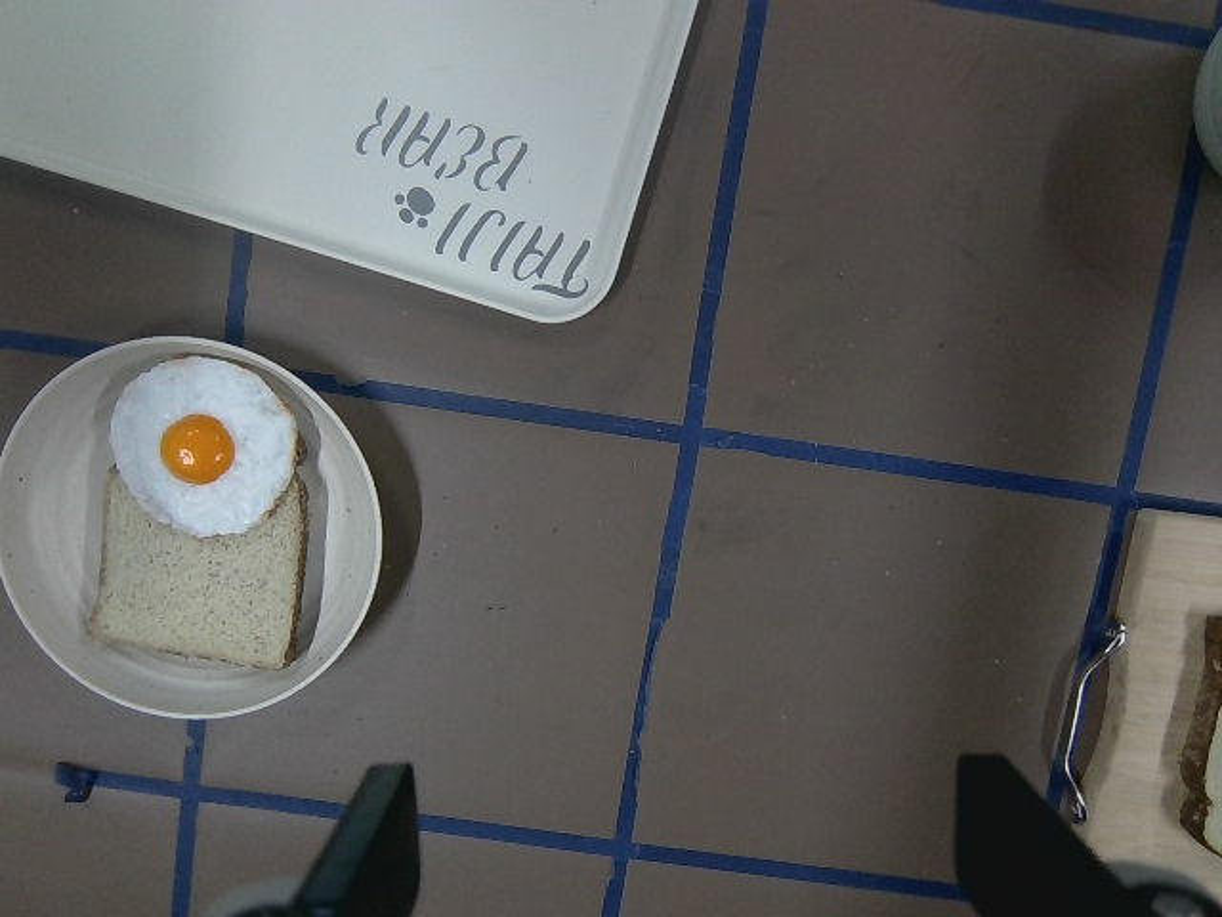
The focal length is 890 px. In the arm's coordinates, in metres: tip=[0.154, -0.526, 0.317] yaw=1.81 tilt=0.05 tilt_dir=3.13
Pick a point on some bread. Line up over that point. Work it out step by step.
Bread: pixel (218, 597)
Where the gripper would land: (632, 527)
Gap right in the picture ≈ -0.217 m
Gap up in the picture ≈ -0.030 m
Picture right, in the arm's axes = (cos(yaw), sin(yaw)) = (cos(1.81), sin(1.81)) = (-0.237, 0.972)
Picture up, in the arm's axes = (-sin(yaw), cos(yaw)) = (-0.972, -0.237)
Move = gap right · picture right + gap up · picture up = -0.217 · (-0.237, 0.972) + (-0.030) · (-0.972, -0.237) = (0.081, -0.204) m
Goal = tip + move = (0.154, -0.526) + (0.081, -0.204) = (0.235, -0.730) m
Distance to move = √(0.081² + (-0.204)²) = 0.219 m
Lined up before the move (within 0.02 m)? 0.219 ≥ 0.02, so no
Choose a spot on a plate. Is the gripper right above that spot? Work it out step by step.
Plate: pixel (58, 459)
Where the gripper would land: (632, 527)
Gap right in the picture ≈ -0.298 m
Gap up in the picture ≈ 0.043 m
Picture right, in the arm's axes = (cos(yaw), sin(yaw)) = (cos(1.81), sin(1.81)) = (-0.237, 0.972)
Picture up, in the arm's axes = (-sin(yaw), cos(yaw)) = (-0.972, -0.237)
Move = gap right · picture right + gap up · picture up = -0.298 · (-0.237, 0.972) + 0.043 · (-0.972, -0.237) = (0.029, -0.300) m
Goal = tip + move = (0.154, -0.526) + (0.029, -0.300) = (0.183, -0.826) m
Distance to move = √(0.029² + (-0.300)²) = 0.301 m
Lined up (within 0.02 m)? 0.301 ≥ 0.02, so no
